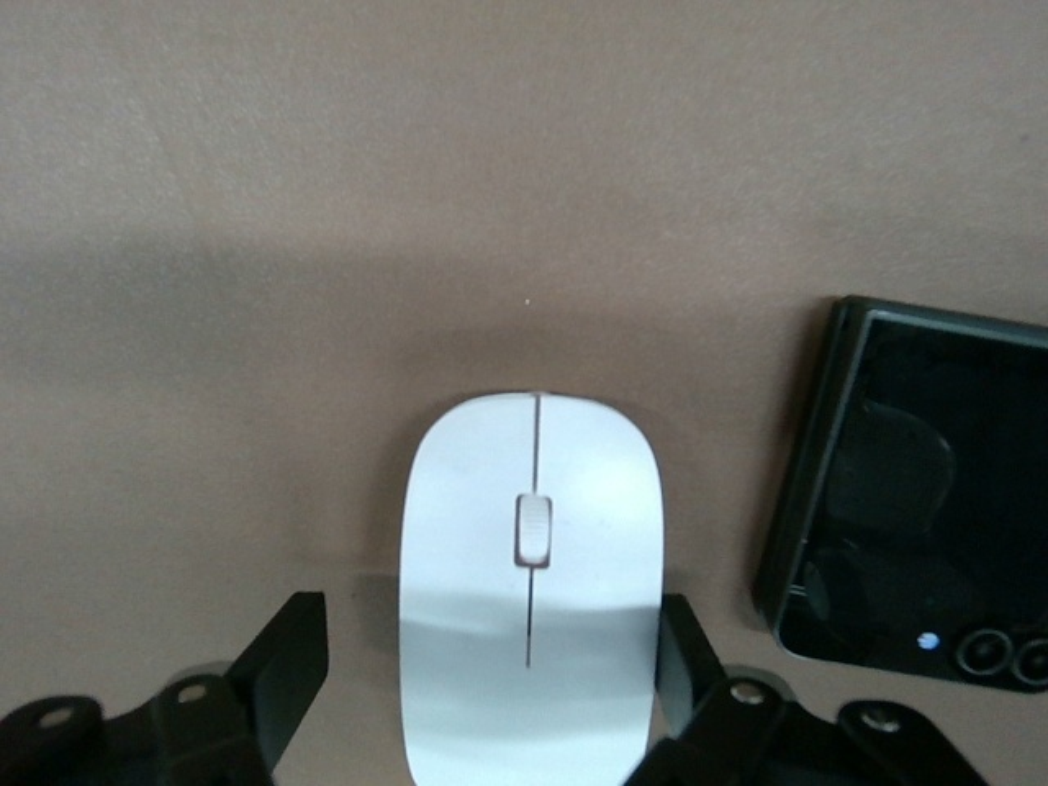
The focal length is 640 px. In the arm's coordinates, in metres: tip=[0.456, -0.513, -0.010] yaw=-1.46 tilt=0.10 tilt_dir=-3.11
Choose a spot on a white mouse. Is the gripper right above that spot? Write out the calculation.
White mouse: pixel (534, 591)
Spot straight below the gripper: (489, 640)
Gap right in the picture ≈ 0.012 m
Gap up in the picture ≈ 0.030 m
Picture right, in the arm's axes = (cos(yaw), sin(yaw)) = (cos(-1.46), sin(-1.46)) = (0.111, -0.994)
Picture up, in the arm's axes = (-sin(yaw), cos(yaw)) = (0.994, 0.111)
Move = gap right × picture right + gap up × picture up = 0.012 × (0.111, -0.994) + 0.030 × (0.994, 0.111) = (0.031, -0.009) m
Target = tip + move = (0.456, -0.513) + (0.031, -0.009) = (0.487, -0.522) m
Distance to move = √(0.031² + (-0.009)²) = 0.032 m
Lined up (within 0.02 m)? 0.032 ≥ 0.02, so no
